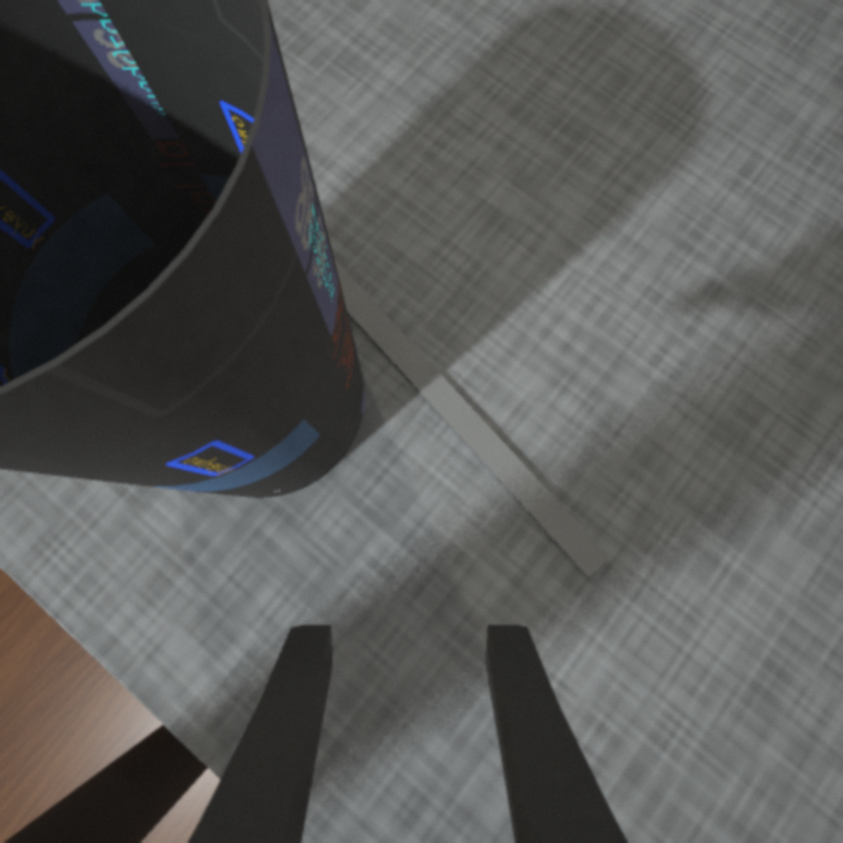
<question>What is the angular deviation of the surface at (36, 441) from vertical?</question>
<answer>1°</answer>
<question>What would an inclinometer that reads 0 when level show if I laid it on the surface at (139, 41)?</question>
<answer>89°</answer>
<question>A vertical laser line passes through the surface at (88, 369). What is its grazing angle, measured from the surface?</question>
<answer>1°</answer>
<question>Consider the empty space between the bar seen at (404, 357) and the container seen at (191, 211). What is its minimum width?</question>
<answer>0.011 m</answer>
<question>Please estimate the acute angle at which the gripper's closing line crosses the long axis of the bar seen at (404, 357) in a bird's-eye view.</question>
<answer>49°</answer>
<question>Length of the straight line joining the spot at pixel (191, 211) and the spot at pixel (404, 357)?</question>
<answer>0.120 m</answer>
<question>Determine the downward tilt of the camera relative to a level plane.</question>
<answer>78°</answer>
